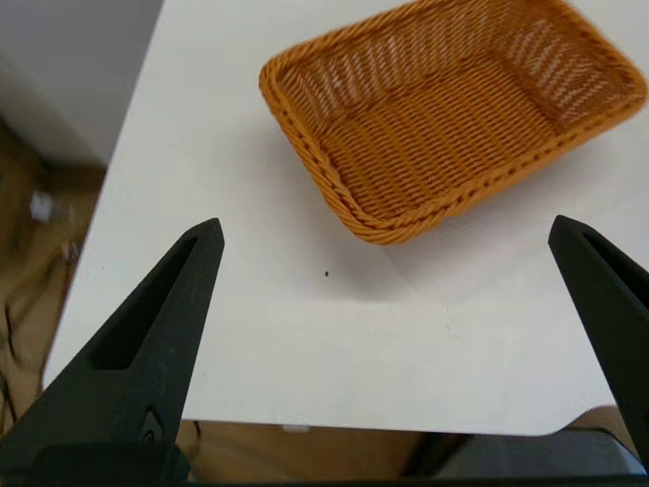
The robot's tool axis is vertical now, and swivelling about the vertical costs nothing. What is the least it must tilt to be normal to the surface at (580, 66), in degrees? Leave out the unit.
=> 76
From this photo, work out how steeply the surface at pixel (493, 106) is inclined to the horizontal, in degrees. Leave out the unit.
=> 2
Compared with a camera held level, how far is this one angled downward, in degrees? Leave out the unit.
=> 66
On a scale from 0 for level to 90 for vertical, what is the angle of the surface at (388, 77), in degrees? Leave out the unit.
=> 73
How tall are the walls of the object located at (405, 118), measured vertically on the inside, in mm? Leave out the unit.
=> 79
